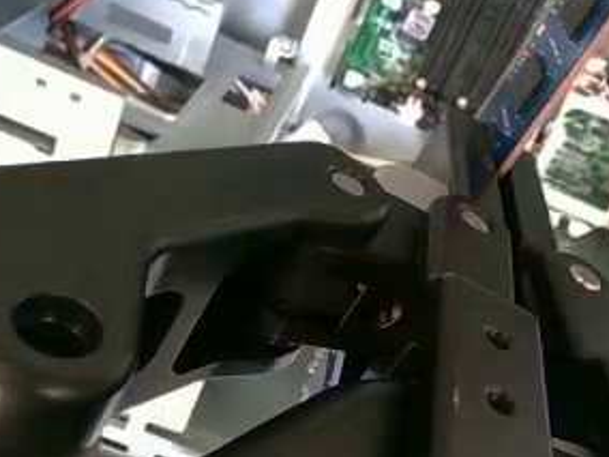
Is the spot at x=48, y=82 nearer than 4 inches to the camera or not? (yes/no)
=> No.
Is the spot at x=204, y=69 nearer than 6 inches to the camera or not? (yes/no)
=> No.
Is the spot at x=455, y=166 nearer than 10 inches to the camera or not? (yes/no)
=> Yes.
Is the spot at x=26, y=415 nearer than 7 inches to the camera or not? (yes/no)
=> Yes.
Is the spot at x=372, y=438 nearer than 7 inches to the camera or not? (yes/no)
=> Yes.
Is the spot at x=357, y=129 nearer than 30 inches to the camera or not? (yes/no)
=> Yes.
